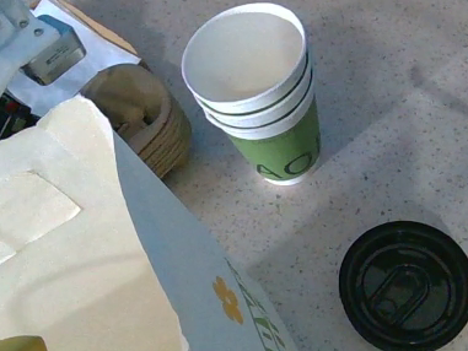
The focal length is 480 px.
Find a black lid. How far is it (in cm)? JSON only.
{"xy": [407, 275], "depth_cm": 34.1}
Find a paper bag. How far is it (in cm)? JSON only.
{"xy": [52, 238], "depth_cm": 21.9}
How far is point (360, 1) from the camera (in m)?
0.514
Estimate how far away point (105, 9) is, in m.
0.633
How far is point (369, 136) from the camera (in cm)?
43.4
